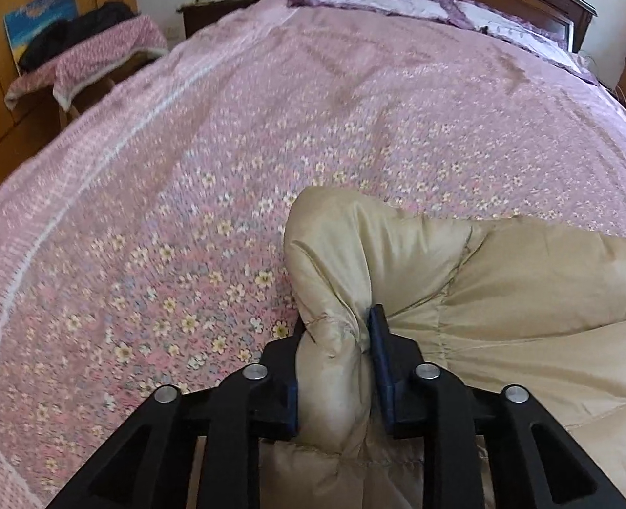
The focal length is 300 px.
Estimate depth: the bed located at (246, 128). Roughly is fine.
25 cm.

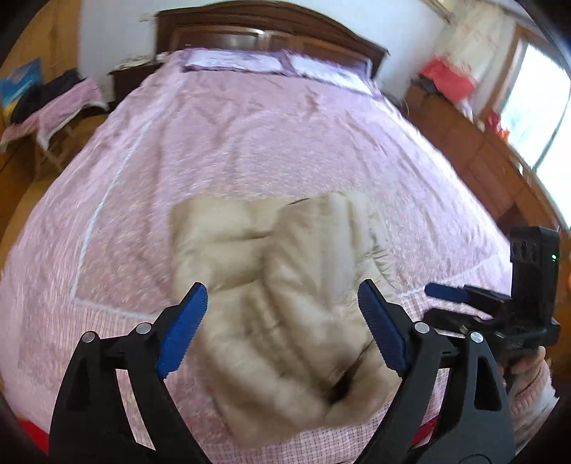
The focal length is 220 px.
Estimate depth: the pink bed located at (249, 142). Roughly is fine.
50 cm.

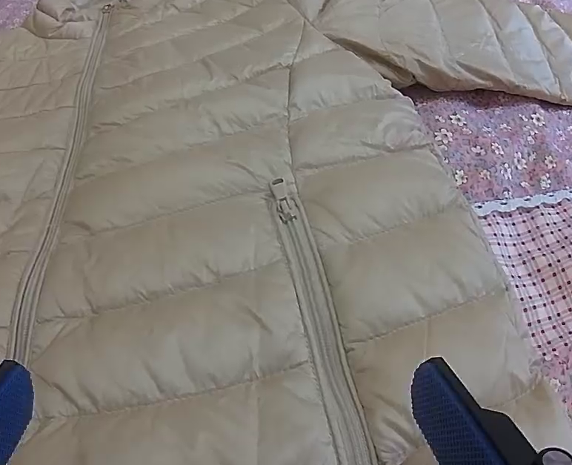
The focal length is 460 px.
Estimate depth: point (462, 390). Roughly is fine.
9 cm.

